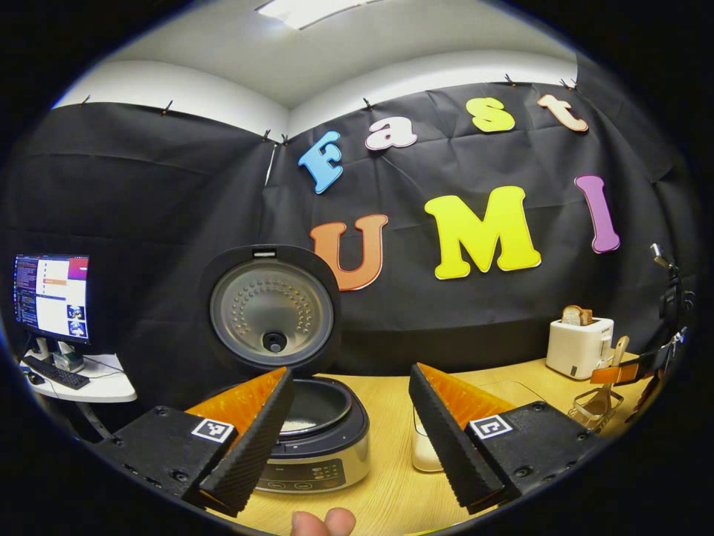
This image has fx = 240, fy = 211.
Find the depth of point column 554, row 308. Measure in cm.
49.1cm, roughly.

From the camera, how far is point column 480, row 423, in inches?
Depth: 2.5in.

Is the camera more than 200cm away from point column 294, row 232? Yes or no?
No.

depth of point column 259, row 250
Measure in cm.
About 29.6cm.

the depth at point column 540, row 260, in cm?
It's roughly 52.3cm from the lens.

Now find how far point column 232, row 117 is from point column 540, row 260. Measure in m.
Straight line: 2.018m.

